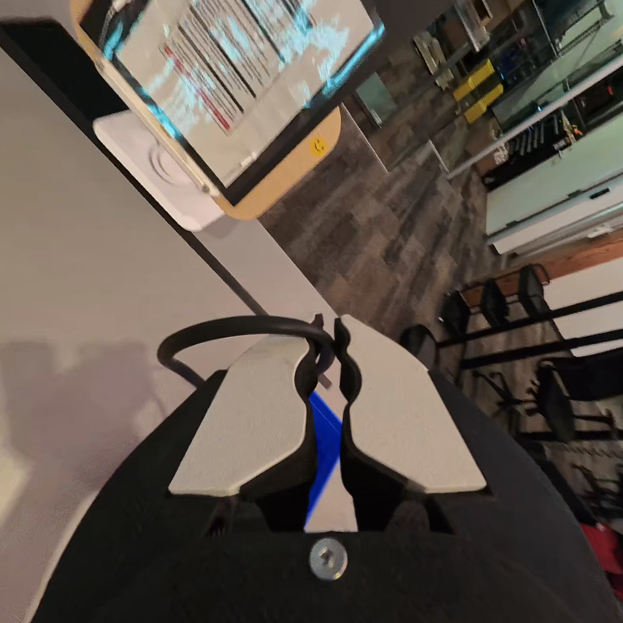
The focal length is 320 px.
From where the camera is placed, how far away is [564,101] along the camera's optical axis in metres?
2.835

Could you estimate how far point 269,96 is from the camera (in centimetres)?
45.8

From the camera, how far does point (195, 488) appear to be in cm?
6.3

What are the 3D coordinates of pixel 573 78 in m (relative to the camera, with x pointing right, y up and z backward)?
(3.689, 3.214, -4.492)

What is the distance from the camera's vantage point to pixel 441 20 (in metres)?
4.664

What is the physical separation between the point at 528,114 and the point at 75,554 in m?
6.644

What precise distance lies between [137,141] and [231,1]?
0.306 metres

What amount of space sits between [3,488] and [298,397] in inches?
19.50

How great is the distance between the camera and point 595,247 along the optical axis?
224.3 centimetres

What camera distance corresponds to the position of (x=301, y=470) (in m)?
0.069

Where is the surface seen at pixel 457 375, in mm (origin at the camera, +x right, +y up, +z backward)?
(1197, -538, -2488)

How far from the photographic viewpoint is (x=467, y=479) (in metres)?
0.061

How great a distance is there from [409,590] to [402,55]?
16.336ft

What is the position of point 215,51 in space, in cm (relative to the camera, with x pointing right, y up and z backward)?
(-12.0, 33.1, -45.2)

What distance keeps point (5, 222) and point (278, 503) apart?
1.935 ft

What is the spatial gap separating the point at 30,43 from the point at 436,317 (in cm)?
251.4

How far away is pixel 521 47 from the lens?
4.559m

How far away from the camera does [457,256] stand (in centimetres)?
320.8
